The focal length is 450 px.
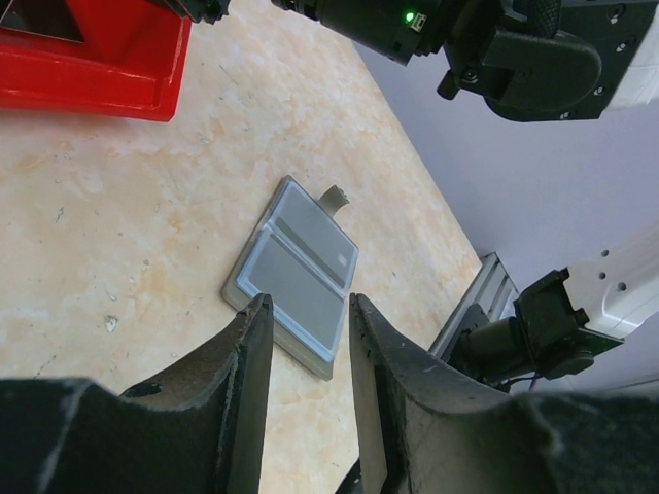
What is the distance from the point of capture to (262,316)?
0.119 m

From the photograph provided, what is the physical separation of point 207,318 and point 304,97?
32.4cm

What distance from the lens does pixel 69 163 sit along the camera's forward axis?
0.248 meters

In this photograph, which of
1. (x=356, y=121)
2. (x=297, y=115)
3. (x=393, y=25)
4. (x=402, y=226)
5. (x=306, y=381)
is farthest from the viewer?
(x=356, y=121)

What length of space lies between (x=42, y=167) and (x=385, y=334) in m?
0.223

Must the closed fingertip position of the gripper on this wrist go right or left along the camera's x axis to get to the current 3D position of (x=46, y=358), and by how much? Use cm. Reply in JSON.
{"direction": "left", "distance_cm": 12.3}

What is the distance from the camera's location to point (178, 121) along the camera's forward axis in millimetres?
333

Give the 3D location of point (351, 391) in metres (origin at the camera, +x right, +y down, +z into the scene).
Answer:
(0.017, 0.113, 0.348)

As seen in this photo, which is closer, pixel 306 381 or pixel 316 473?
pixel 316 473

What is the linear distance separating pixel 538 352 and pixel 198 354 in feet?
1.401

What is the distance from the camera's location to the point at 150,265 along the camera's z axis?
0.261 metres

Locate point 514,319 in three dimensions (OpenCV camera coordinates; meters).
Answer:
(0.200, 0.079, 0.490)

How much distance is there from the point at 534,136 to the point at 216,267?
592 millimetres

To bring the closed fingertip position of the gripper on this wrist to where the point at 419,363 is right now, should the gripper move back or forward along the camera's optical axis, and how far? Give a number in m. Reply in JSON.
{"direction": "back", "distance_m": 0.061}

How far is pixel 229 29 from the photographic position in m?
0.451

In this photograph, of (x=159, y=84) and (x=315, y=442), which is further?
(x=315, y=442)

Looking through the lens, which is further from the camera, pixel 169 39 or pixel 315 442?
pixel 315 442

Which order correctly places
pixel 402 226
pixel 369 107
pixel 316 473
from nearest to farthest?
1. pixel 316 473
2. pixel 402 226
3. pixel 369 107

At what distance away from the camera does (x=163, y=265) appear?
26.8 centimetres

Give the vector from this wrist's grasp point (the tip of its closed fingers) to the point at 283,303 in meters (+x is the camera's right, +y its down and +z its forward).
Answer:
(-0.026, 0.021, 0.168)

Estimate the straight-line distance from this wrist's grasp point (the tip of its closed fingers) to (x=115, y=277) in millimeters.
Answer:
145

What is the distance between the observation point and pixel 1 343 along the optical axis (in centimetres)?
18.6

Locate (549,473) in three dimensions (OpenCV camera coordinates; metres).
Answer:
(0.016, 0.016, 0.032)

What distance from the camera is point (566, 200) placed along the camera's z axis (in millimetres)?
710

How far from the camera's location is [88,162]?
25.8 centimetres

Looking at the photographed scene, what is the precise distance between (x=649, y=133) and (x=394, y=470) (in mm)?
737

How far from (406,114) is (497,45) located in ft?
1.997
